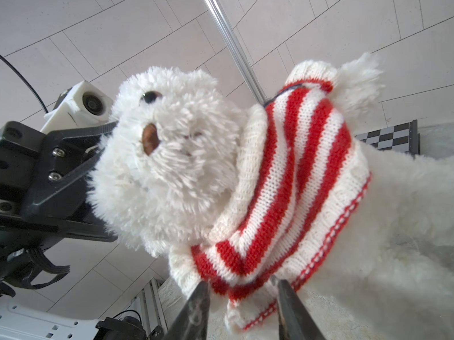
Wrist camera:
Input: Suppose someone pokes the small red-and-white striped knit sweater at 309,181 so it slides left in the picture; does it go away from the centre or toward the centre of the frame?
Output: Toward the centre.
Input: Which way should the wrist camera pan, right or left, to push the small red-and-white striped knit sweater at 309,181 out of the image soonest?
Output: Left.
